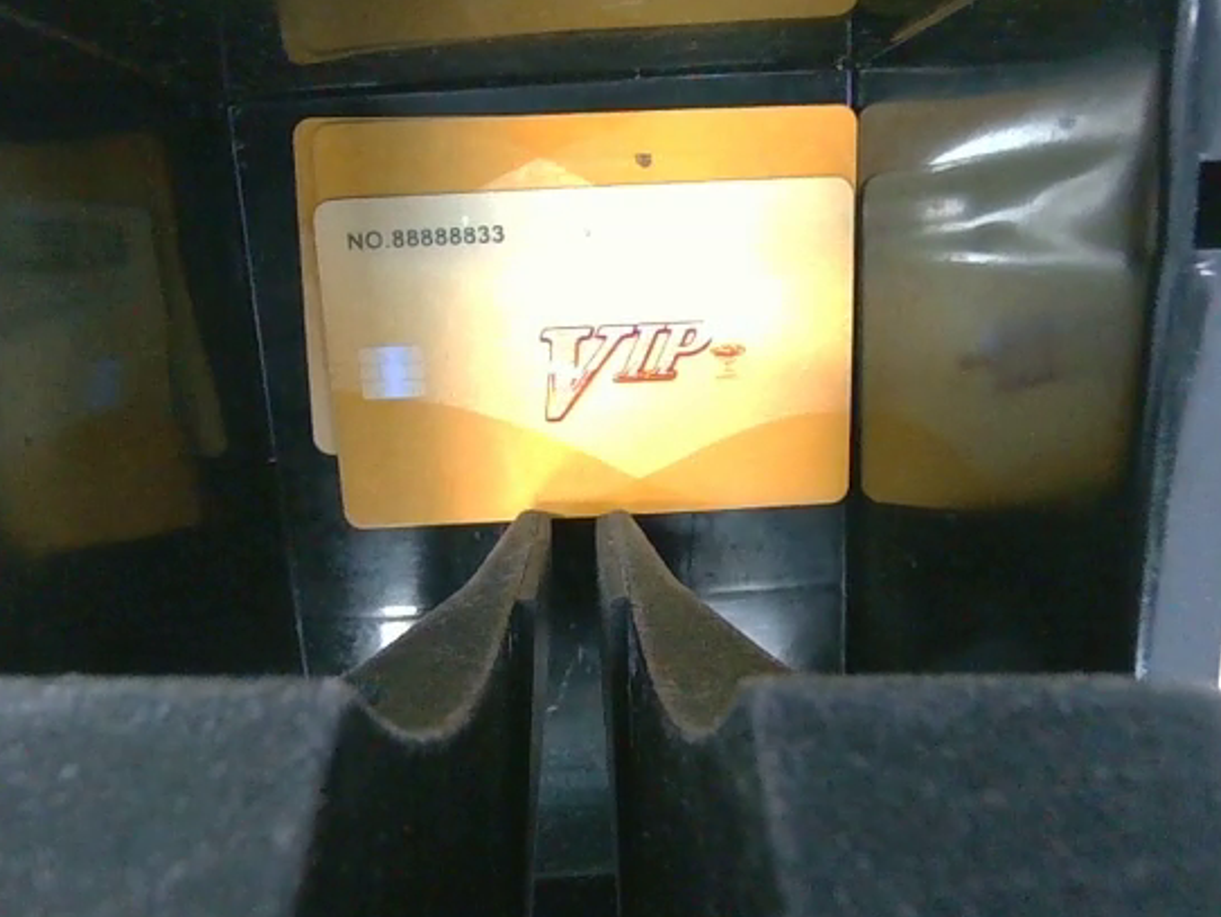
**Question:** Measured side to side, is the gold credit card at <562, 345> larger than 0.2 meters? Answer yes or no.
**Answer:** No

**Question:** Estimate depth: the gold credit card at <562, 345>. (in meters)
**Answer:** Approx. 0.142 meters

